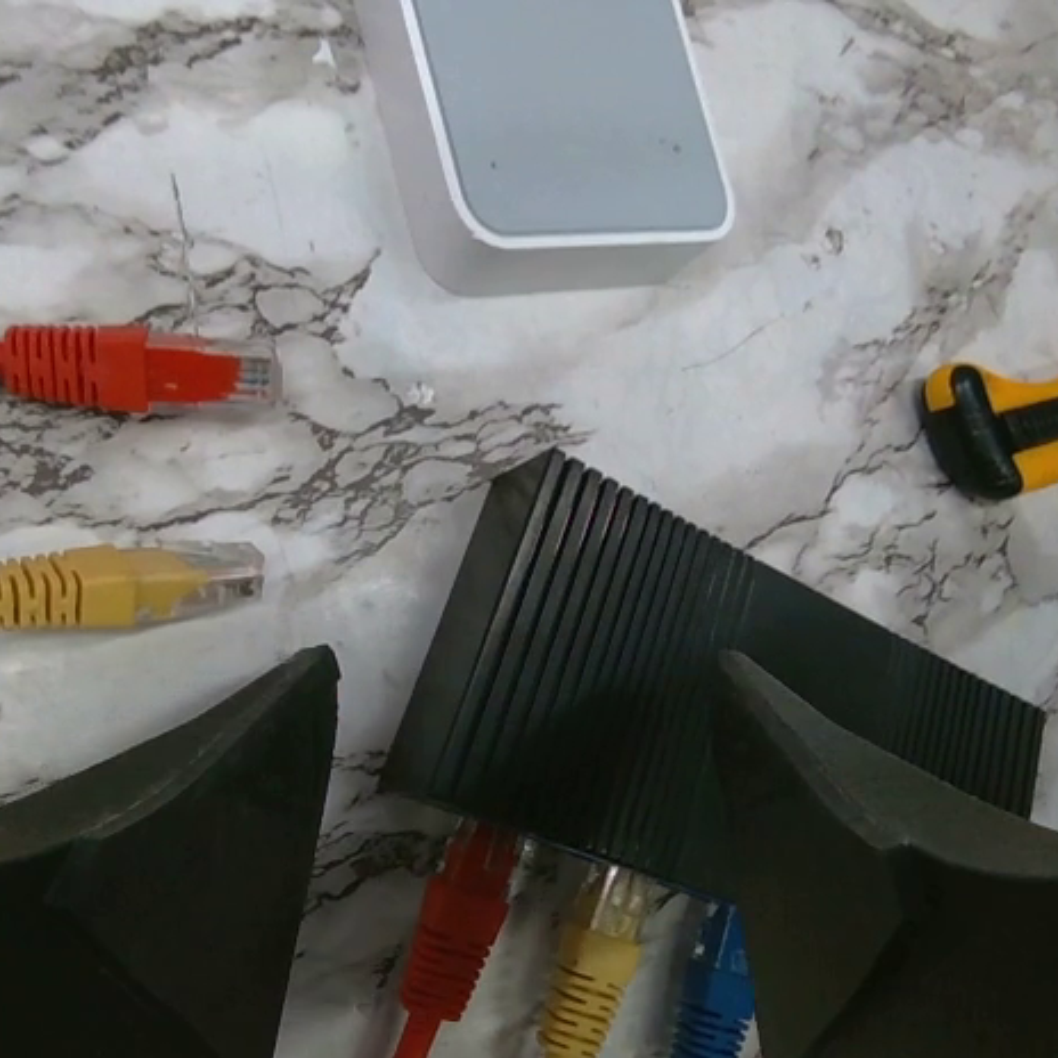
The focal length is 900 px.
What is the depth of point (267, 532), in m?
0.165
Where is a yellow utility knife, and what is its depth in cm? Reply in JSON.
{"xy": [1006, 438], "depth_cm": 23.7}
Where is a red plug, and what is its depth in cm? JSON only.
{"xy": [466, 899], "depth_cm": 15.4}
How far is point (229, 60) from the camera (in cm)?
17.6
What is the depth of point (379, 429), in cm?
17.8
